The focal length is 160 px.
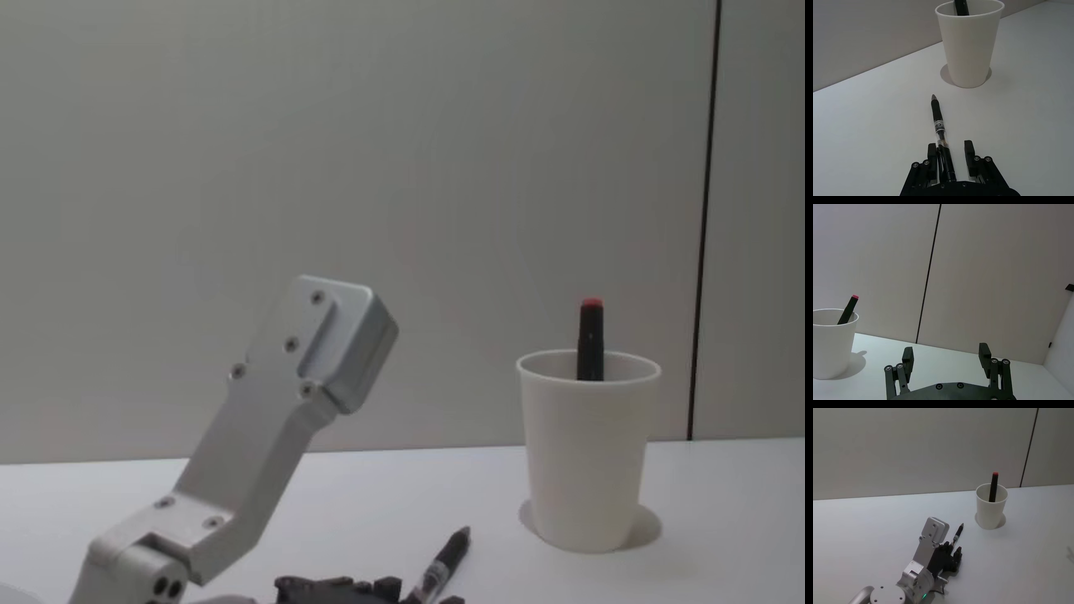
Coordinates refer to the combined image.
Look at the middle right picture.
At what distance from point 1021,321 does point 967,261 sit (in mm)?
245

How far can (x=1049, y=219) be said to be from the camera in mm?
385

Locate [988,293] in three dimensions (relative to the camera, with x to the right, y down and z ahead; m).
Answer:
(0.129, -0.025, 0.454)

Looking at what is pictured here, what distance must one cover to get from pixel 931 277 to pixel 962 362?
252 mm

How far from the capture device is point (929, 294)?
45.9cm

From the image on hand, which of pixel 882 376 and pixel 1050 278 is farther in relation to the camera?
pixel 1050 278

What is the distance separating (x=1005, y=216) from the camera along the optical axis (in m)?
0.386

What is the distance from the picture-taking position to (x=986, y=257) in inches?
16.56

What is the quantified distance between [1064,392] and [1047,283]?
0.289 meters

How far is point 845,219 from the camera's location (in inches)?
15.48

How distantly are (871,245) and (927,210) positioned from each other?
6.53 inches

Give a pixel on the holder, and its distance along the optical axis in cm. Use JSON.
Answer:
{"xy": [831, 342], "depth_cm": 27.9}

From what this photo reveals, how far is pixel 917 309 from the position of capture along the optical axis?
18.72 inches

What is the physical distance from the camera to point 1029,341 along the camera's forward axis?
0.506 metres

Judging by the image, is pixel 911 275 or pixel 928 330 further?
pixel 928 330

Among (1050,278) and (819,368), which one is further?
(1050,278)

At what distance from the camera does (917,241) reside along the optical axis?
0.411 meters

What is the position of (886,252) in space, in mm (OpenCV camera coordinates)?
(-147, -131, 421)
